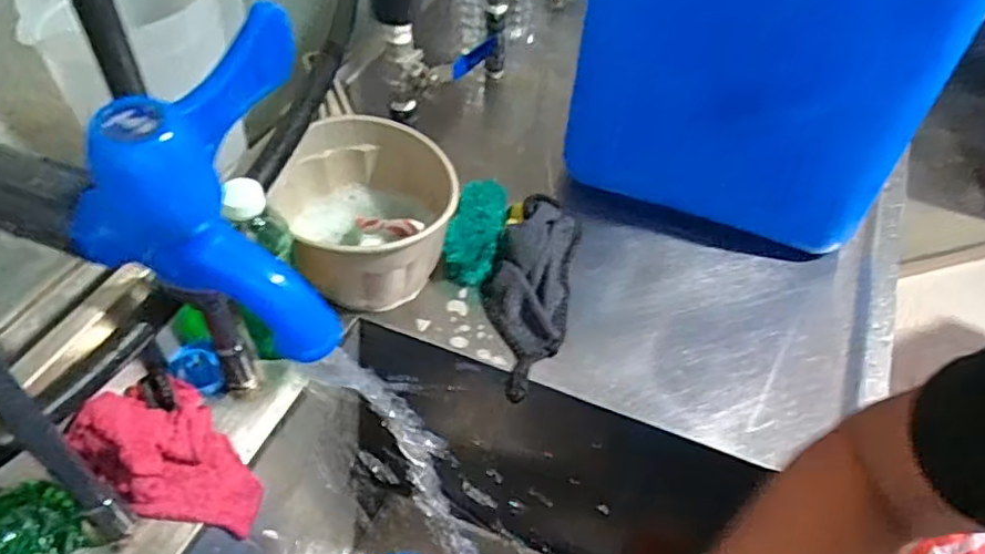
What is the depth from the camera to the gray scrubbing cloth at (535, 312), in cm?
67.0
